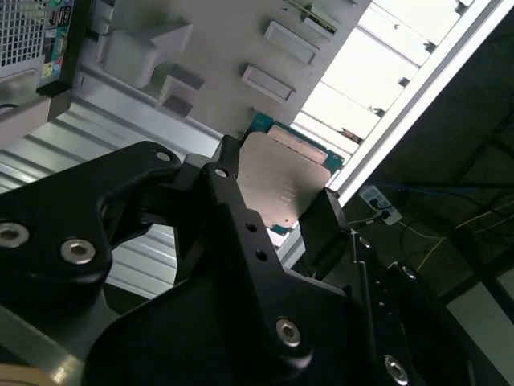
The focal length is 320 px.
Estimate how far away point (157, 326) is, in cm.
6.0
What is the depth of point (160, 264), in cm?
51.2
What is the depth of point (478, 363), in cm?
8.3
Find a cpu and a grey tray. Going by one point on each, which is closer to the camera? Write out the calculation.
Cpu: at (285, 181), depth ≈ 14.8 cm
Grey tray: at (242, 41), depth ≈ 32.5 cm
Comparison: 14.8 < 32.5
Closer: cpu
